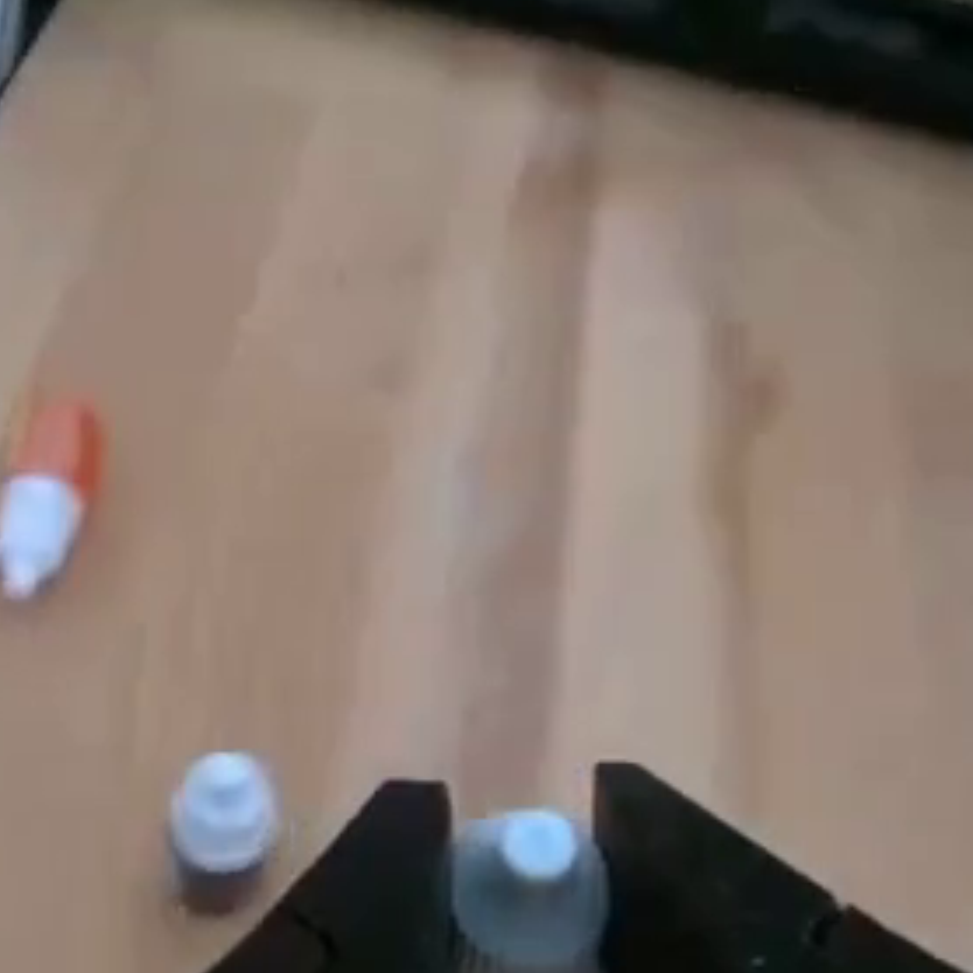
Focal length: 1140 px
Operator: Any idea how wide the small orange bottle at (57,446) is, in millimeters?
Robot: 18mm.
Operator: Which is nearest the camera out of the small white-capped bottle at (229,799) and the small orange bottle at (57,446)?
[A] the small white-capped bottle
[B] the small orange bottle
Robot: A
